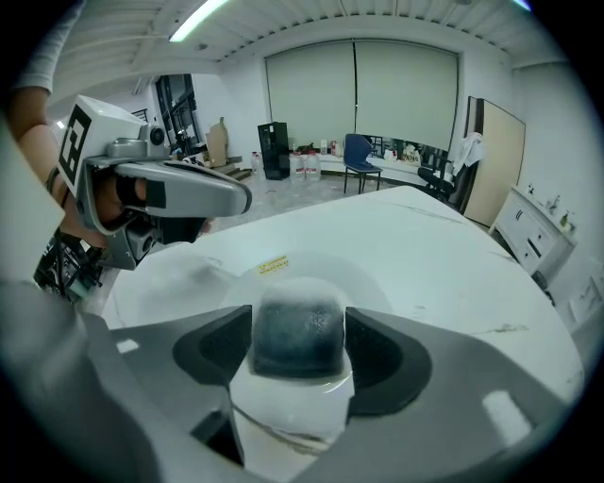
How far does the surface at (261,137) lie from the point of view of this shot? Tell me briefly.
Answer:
The surface at (261,137) sits about 242 cm away.
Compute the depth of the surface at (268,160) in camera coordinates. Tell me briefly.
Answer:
The surface at (268,160) sits about 273 cm away.
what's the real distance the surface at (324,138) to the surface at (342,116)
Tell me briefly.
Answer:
Estimated: 56 cm.
